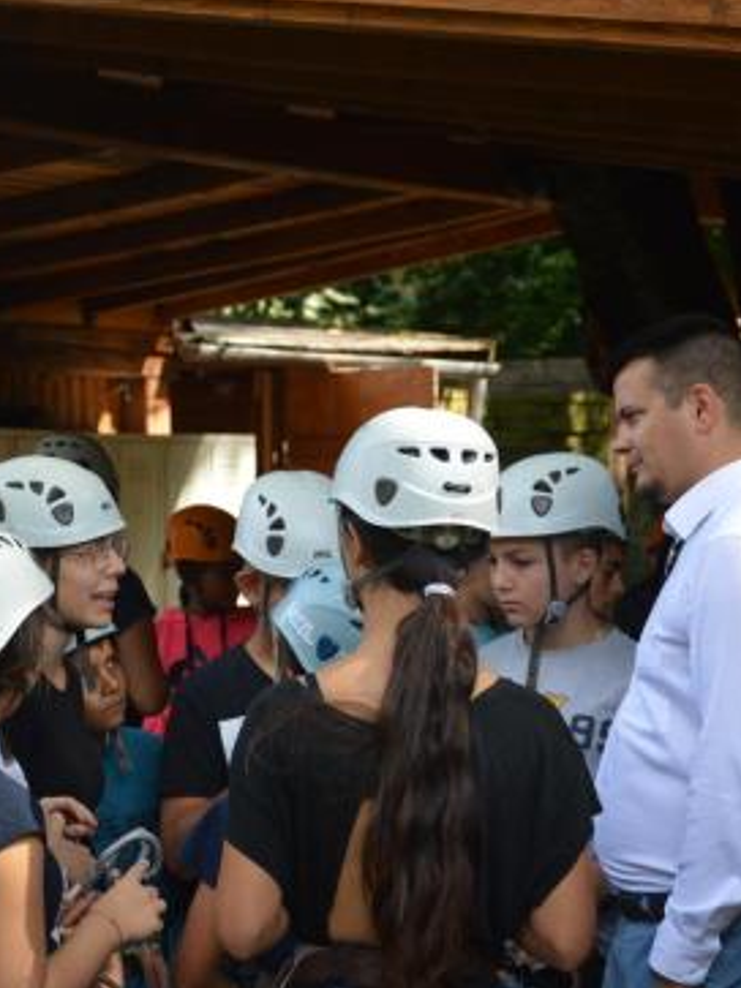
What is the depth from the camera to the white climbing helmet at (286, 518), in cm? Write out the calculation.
Edges: (285, 470), (285, 580)
Actual span across the view ≈ 26.6 cm
Span in pixels = 580 - 470 = 110 px
Focal length ≈ 2600 px
Depth = focal length * actual span / span in pixels = 2600 * 26.6 / 110 = 628.7 cm
